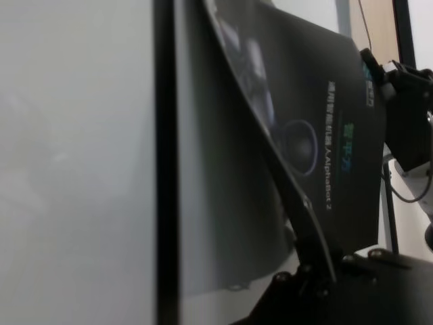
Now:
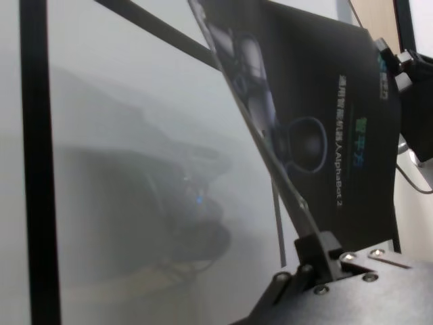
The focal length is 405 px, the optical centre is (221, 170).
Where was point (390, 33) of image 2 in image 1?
[390, 50]
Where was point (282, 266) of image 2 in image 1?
hidden
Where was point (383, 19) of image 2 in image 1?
[383, 35]
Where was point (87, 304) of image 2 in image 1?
[203, 311]
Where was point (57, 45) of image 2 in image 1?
out of view
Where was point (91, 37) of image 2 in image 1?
out of view
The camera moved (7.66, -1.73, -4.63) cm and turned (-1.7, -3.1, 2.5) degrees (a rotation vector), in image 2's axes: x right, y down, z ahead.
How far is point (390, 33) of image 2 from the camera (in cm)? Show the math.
In image 1: (390, 50)
Lens distortion: small
Without the rotation = (390, 50) rotated by (1.7, 3.1, -2.5) degrees = (412, 26)
Shift in x = 412 - 390 = 22 px
Pixels from centre = 412 - 221 = 191 px
Depth = (focal length * move right - pixels from centre * move ahead) / shift = (405 * 7.66 - 191 * (-4.63)) / 22 = (3102.3 - (-884.33)) / 22 = 3986.63 / 22 = 181.2 cm
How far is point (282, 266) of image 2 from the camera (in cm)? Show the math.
In image 1: hidden, so can't triangulate
Depth: about 46.9 cm
